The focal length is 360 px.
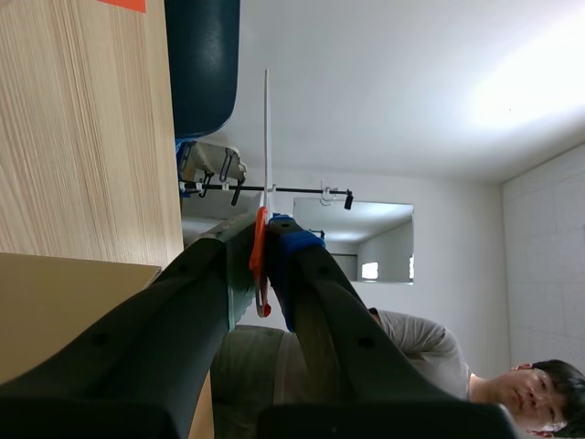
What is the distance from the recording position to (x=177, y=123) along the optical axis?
535 mm

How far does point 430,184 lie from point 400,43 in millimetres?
1456

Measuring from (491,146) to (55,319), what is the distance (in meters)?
2.27

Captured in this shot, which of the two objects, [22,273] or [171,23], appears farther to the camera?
[171,23]

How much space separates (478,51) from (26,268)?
1.52m

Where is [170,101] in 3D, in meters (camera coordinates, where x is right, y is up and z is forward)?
(-0.175, 0.159, 0.488)

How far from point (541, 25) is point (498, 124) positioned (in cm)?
68.0

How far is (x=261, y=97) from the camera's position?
1.69m

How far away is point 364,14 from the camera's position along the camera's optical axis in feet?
3.87

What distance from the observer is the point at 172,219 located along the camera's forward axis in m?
0.53

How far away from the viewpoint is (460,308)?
2.43 meters

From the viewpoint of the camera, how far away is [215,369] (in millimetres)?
1094

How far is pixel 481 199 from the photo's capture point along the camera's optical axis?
2.55 m

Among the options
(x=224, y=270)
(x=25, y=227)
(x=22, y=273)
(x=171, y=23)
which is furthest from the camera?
(x=171, y=23)

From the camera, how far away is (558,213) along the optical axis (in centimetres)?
204.6

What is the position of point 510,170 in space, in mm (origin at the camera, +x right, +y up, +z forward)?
(1411, 311, 2350)

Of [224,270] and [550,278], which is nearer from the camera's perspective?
[224,270]

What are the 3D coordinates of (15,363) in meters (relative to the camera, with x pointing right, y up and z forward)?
(-0.106, -0.055, 0.132)

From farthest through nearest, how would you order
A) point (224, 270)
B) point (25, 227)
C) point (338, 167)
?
point (338, 167)
point (25, 227)
point (224, 270)

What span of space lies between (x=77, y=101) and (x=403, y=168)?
2340 millimetres

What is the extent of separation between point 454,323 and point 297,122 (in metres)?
1.71

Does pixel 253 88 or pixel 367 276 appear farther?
pixel 367 276

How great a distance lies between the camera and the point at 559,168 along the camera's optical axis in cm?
204.6
